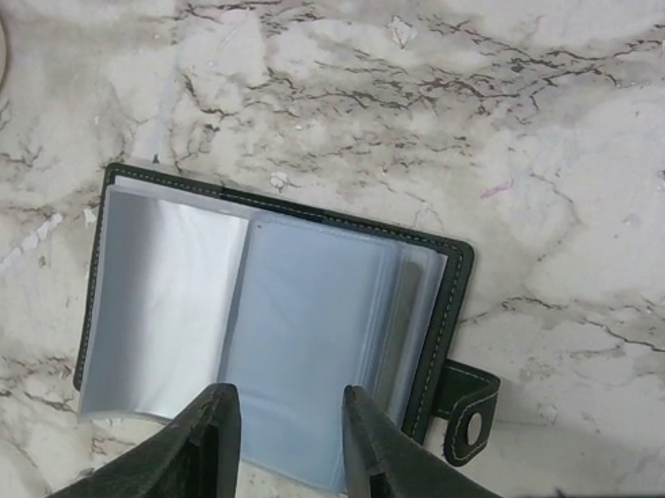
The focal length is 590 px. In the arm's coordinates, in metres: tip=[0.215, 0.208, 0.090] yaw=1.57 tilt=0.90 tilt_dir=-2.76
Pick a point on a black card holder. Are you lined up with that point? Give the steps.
Black card holder: at (455, 387)
Going straight down, the gripper lands at: (371, 367)
Error right in the picture ≈ 0.026 m
Error up in the picture ≈ -0.007 m
Picture right, in the arm's axes = (cos(yaw), sin(yaw)) = (cos(1.57), sin(1.57)) = (0.001, 1.000)
Picture up, in the arm's axes = (-sin(yaw), cos(yaw)) = (-1.000, 0.001)
Move = error right · picture right + error up · picture up = 0.026 · (0.001, 1.000) + (-0.007) · (-1.000, 0.001) = (0.007, 0.026) m
New position = tip + move = (0.215, 0.208) + (0.007, 0.026) = (0.222, 0.234) m
Distance to move = √(0.007² + 0.026²) = 0.027 m
Lined up (within 0.02 m)? 0.027 ≥ 0.02, so no
